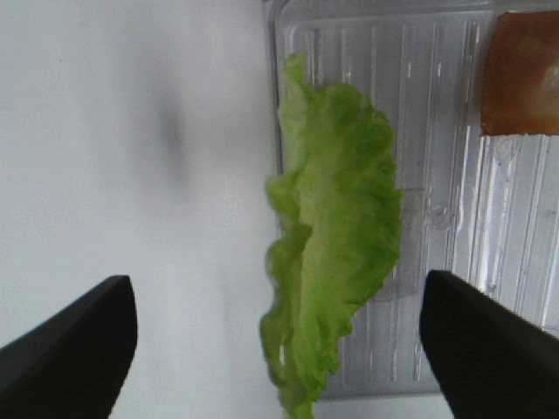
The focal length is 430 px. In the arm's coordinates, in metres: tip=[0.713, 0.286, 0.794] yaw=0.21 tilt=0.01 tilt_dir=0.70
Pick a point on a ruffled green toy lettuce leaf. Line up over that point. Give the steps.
Ruffled green toy lettuce leaf: pixel (336, 253)
Where the gripper would land: (274, 213)
Offset right in the picture ≈ 0.024 m
Offset up in the picture ≈ -0.009 m
Picture right, in the arm's axes = (cos(yaw), sin(yaw)) = (cos(0.21), sin(0.21)) = (0.978, 0.208)
Picture up, in the arm's axes = (-sin(yaw), cos(yaw)) = (-0.208, 0.978)
Move = offset right × picture right + offset up × picture up = 0.024 × (0.978, 0.208) + (-0.009) × (-0.208, 0.978) = (0.025, -0.004) m
New position = tip + move = (0.713, 0.286) + (0.025, -0.004) = (0.738, 0.282) m
Distance to move = √(0.025² + (-0.004)²) = 0.025 m
Lined up before the move (within 0.02 m)? 0.025 ≥ 0.02, so no
